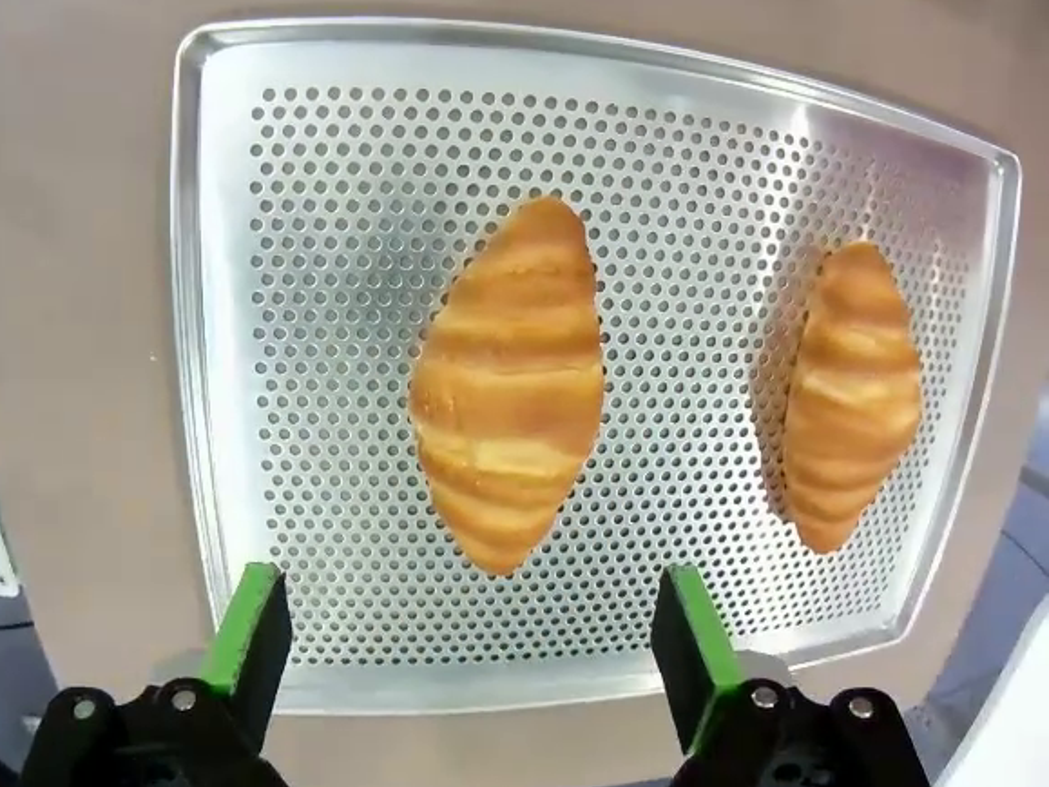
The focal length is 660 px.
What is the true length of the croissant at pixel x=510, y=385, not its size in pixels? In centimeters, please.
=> 11.8 cm.
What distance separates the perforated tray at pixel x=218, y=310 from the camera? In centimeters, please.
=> 24.1 cm.
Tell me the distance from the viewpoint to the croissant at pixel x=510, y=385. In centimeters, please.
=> 21.6 cm.
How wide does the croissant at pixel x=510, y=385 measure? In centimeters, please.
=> 7.0 cm.
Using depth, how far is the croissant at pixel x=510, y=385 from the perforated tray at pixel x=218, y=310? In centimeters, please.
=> 11.7 cm.
